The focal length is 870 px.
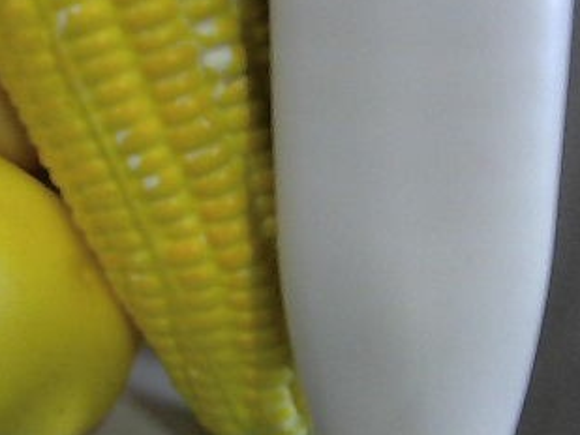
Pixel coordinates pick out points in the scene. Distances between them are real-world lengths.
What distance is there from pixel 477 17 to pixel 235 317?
61 millimetres

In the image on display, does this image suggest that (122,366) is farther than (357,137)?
Yes

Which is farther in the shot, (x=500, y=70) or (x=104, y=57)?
(x=104, y=57)

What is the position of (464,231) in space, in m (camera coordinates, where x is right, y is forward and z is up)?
(0.022, 0.107, -0.002)

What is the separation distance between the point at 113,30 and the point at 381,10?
0.04 m

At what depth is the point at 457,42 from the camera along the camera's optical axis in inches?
4.00

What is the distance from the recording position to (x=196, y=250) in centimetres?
13.4

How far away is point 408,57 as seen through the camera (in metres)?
0.10

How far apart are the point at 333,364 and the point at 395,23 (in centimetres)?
4.5

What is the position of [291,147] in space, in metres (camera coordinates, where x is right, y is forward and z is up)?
(0.000, 0.114, 0.009)

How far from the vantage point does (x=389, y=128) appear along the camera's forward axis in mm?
105

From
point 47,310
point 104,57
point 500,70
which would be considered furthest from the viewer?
point 47,310

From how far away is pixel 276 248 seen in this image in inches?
5.28

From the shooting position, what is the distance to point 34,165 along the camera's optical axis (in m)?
0.15

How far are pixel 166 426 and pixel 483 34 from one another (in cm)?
10.3

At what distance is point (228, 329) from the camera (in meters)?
0.14

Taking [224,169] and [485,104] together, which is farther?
[224,169]

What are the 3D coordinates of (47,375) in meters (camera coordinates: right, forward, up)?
(-0.041, 0.149, -0.027)

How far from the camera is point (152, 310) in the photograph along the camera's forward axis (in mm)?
142

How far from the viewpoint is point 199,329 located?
13.9 centimetres

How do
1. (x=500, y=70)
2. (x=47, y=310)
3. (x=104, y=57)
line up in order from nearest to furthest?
(x=500, y=70), (x=104, y=57), (x=47, y=310)

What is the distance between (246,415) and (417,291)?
4.8 centimetres

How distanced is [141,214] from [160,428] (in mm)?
54
